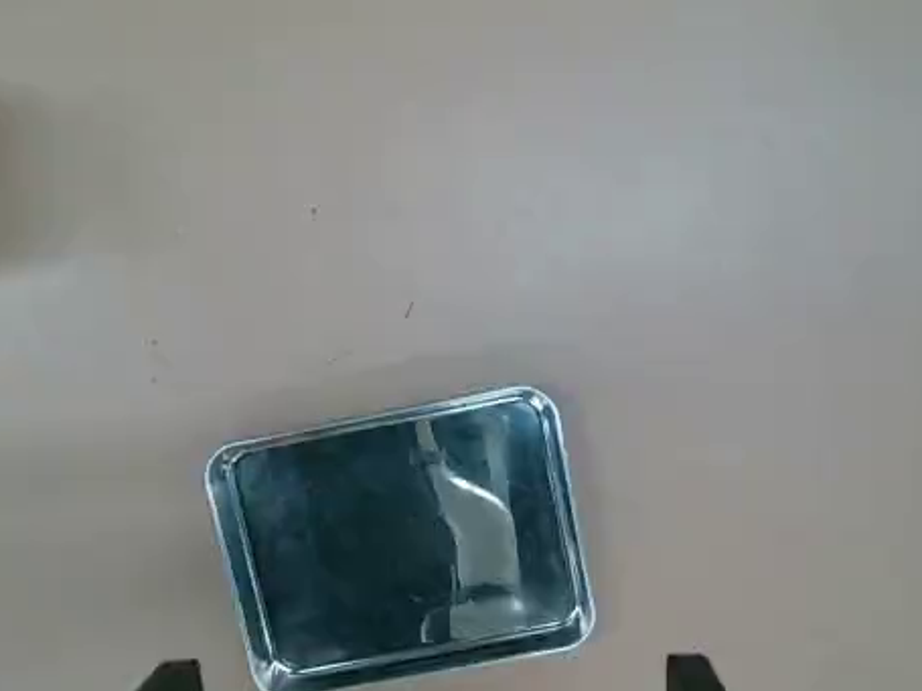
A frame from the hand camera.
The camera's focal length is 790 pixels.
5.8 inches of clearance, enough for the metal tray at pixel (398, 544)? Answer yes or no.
no
